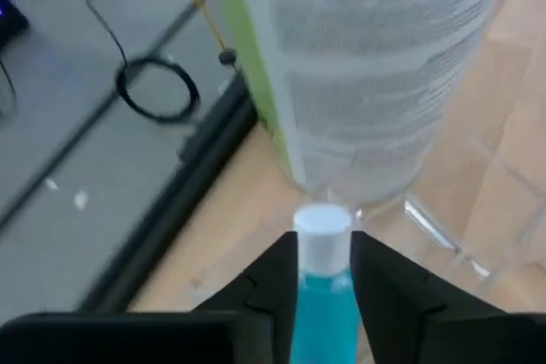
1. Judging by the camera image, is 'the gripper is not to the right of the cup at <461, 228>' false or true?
true
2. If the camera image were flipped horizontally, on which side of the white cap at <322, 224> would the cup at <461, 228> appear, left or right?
left
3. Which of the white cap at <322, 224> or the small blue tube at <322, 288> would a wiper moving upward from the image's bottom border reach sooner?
the small blue tube
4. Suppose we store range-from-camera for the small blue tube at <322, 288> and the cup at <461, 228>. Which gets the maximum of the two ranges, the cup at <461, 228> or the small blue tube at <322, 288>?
the cup
